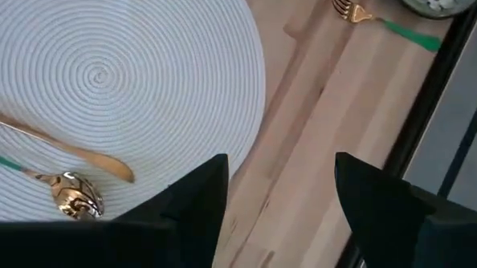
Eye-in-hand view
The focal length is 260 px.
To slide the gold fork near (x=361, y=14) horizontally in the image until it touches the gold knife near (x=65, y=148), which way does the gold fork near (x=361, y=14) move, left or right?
left

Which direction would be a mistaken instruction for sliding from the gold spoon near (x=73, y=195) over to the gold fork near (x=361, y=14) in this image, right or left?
left

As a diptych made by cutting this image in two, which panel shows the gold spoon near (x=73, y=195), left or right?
left

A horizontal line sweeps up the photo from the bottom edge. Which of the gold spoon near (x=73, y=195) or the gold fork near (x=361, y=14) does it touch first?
the gold spoon

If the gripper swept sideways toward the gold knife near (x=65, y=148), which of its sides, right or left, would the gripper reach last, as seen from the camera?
left

